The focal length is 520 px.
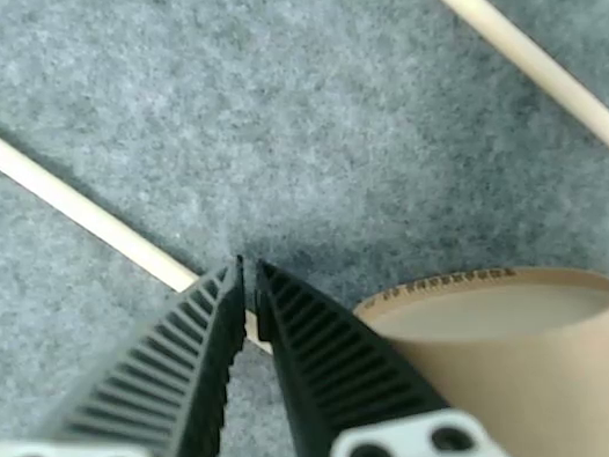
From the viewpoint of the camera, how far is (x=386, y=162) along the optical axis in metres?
0.12

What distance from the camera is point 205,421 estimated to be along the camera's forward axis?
8.8 cm

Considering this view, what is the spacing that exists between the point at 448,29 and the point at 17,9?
0.305 feet

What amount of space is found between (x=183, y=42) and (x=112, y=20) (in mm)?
15

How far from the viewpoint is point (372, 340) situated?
0.09 metres

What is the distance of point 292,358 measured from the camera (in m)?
0.09

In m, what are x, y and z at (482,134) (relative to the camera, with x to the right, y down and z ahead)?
(0.042, -0.022, 0.123)

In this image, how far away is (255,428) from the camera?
0.452 feet

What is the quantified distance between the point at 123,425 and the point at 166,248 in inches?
2.05

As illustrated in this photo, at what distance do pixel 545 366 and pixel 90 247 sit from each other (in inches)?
3.84

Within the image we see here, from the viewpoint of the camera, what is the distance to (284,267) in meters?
0.13

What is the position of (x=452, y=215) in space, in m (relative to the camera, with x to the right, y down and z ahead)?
(0.036, -0.003, 0.127)

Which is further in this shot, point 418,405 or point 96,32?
point 96,32

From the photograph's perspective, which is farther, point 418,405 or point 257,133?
point 257,133

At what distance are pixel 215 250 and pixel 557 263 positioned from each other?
8.5cm

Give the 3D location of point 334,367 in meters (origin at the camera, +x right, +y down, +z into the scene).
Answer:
(0.005, 0.024, 0.090)

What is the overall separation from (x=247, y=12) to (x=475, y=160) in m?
0.06

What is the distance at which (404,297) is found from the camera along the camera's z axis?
0.406ft

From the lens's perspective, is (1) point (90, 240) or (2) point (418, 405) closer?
(2) point (418, 405)

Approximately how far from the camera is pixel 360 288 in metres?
0.13

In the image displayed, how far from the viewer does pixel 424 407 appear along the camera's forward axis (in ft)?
0.27
